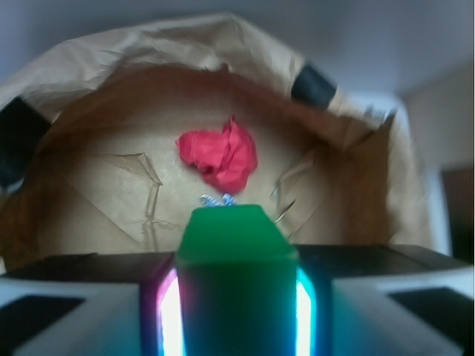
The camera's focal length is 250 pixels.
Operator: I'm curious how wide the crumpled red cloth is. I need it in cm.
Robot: 4.6
